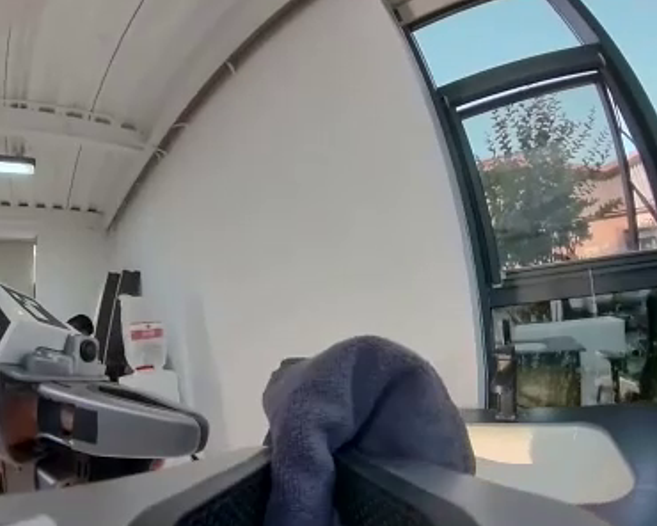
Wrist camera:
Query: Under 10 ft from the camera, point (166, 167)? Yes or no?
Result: Yes.
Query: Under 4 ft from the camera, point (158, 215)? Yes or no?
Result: No.
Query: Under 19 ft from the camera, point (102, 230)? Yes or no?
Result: Yes.
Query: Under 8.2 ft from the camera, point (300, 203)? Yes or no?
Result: Yes.
